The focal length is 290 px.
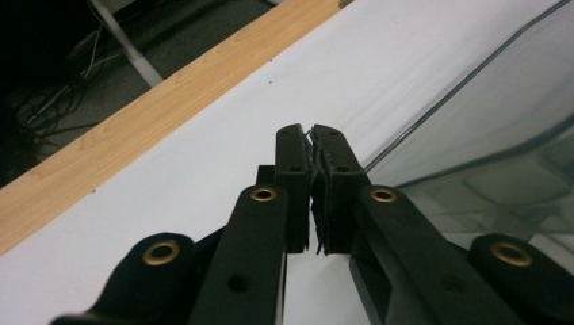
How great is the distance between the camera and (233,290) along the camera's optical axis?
0.052 m

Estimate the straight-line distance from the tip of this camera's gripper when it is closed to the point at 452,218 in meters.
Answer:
0.134

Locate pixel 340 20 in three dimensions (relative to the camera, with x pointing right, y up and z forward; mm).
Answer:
(57, 152, 313)

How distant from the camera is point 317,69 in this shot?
279 mm

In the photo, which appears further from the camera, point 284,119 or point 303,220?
point 284,119

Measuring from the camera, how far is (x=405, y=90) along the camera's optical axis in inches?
9.81

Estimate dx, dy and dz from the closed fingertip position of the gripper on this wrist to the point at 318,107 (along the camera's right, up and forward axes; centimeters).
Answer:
(2.3, 4.3, 14.7)

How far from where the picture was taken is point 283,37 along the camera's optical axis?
0.348 m

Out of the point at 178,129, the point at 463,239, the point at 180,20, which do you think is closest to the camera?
the point at 463,239

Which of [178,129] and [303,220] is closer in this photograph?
[303,220]

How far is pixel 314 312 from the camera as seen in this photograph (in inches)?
6.78

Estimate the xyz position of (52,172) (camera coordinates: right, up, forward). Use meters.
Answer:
(-0.237, -0.010, 0.294)

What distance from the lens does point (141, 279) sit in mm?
54

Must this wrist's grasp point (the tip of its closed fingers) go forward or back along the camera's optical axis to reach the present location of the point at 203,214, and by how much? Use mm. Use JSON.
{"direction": "forward", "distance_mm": 111}

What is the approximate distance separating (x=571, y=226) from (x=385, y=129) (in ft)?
0.406

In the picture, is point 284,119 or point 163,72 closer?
point 284,119

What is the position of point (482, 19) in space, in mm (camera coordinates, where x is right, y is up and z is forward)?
(189, 138, 281)

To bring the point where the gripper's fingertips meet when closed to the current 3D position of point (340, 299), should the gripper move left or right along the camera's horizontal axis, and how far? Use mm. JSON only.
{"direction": "right", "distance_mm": 27}

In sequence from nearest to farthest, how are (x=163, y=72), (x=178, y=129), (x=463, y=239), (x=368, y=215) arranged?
(x=368, y=215) → (x=463, y=239) → (x=178, y=129) → (x=163, y=72)

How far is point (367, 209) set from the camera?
2.85 inches

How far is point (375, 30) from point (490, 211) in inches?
8.02

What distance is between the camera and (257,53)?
0.340m

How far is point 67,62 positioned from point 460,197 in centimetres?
163.1

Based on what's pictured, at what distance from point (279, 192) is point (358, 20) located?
28.9 centimetres

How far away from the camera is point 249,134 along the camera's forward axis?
251 millimetres

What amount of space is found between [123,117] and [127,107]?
0.014 m

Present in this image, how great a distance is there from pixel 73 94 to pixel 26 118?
9.33 inches
